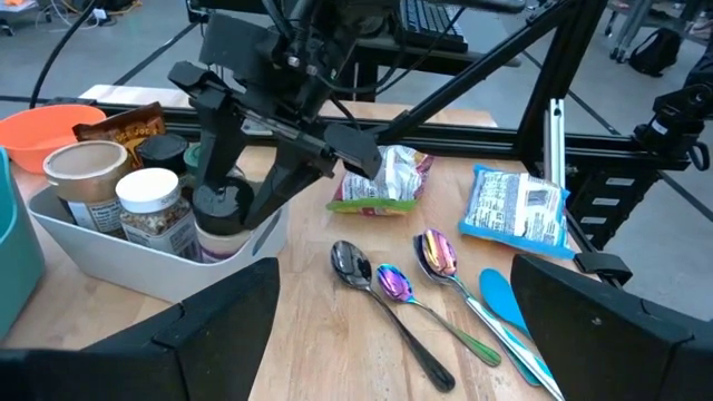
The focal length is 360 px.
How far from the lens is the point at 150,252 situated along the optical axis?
27.7cm

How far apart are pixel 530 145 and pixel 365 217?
0.974 feet

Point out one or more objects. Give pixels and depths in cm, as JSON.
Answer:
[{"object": "white caddy", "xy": [133, 262], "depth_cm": 29.4}]

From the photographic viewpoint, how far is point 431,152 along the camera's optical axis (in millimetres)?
556

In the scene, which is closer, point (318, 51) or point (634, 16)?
point (318, 51)

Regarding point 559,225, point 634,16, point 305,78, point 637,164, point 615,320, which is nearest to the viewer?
point 615,320

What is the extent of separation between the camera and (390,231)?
42.4 cm

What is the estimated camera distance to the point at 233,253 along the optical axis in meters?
0.288

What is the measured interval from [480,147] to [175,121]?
474 mm

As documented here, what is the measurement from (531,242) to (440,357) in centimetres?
16.7

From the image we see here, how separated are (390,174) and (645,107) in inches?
139.74

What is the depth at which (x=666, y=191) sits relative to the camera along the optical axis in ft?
6.703

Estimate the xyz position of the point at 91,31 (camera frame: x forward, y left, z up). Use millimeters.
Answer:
(3232, 2423, 1564)

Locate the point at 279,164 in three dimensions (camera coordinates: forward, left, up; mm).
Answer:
(264, 59, 29)

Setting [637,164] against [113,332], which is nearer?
[113,332]

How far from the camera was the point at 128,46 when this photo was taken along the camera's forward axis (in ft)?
10.013

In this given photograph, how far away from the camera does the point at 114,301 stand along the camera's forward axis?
0.323 meters

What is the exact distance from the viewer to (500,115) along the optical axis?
8.070 ft
